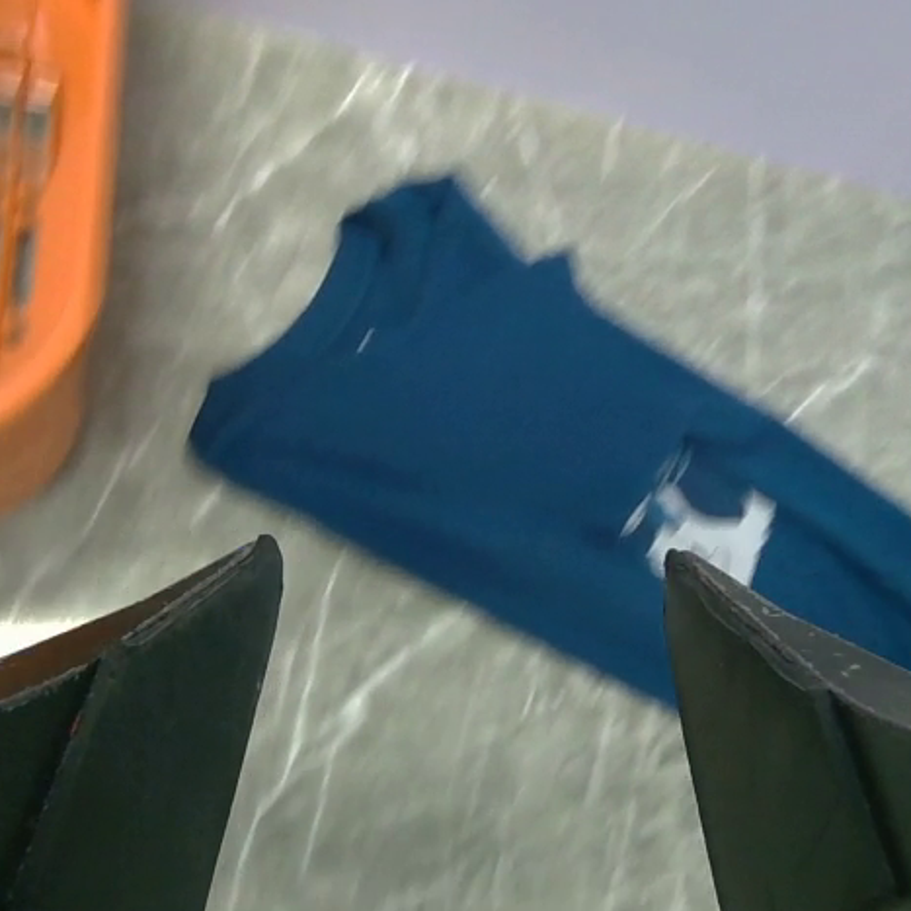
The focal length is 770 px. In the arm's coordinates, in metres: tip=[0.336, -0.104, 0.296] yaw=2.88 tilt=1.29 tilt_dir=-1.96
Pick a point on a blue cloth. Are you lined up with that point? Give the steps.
Blue cloth: at (453, 414)
Spot straight below the gripper: (261, 692)
Gap right in the picture ≈ 0.094 m
Gap up in the picture ≈ 0.172 m
Picture right, in the arm's axes = (cos(yaw), sin(yaw)) = (cos(2.88), sin(2.88)) = (-0.966, 0.259)
Picture up, in the arm's axes = (-sin(yaw), cos(yaw)) = (-0.259, -0.966)
Move = gap right * picture right + gap up * picture up = 0.094 * (-0.966, 0.259) + 0.172 * (-0.259, -0.966) = (-0.135, -0.142) m
Goal = tip + move = (0.336, -0.104) + (-0.135, -0.142) = (0.201, -0.246) m
Distance to move = sqrt((-0.135)^2 + (-0.142)^2) = 0.196 m
Lined up (within 0.02 m)? 0.196 >= 0.02, so no
